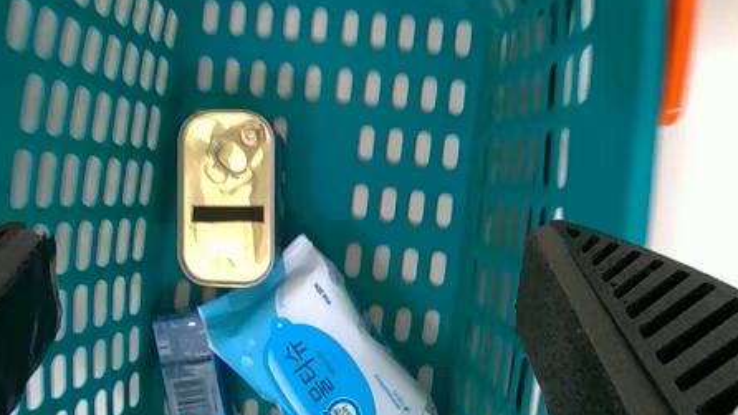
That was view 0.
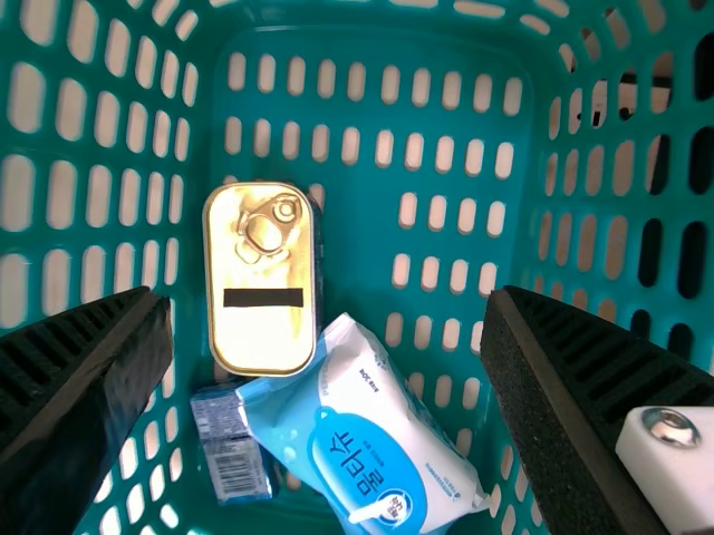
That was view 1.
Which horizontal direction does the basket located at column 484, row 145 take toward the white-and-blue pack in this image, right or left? Left.
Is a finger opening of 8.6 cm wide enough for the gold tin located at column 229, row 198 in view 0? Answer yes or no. Yes.
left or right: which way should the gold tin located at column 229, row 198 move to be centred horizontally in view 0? Right.
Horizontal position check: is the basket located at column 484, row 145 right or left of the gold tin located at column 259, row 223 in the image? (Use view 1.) Right.
